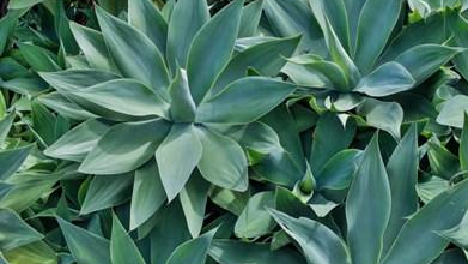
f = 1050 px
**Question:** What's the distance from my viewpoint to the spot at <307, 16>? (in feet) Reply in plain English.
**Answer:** The distance between the lens and the spot at <307, 16> is 11.3 ft.

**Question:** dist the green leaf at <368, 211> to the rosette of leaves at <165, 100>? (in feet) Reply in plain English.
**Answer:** The distance from the green leaf at <368, 211> to the rosette of leaves at <165, 100> is 2.4 ft.

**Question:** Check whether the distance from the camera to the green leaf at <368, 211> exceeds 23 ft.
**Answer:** No.

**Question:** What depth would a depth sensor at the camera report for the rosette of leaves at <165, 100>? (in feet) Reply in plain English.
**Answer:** Looking through the camera, the rosette of leaves at <165, 100> is about 10.7 ft away.

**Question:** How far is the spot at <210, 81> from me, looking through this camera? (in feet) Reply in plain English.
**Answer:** The camera's distance to the spot at <210, 81> comes out to 10.6 ft.

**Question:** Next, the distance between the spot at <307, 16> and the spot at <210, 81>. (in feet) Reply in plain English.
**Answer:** distance from the spot at <307, 16> to the spot at <210, 81> is roughly 1.4 ft

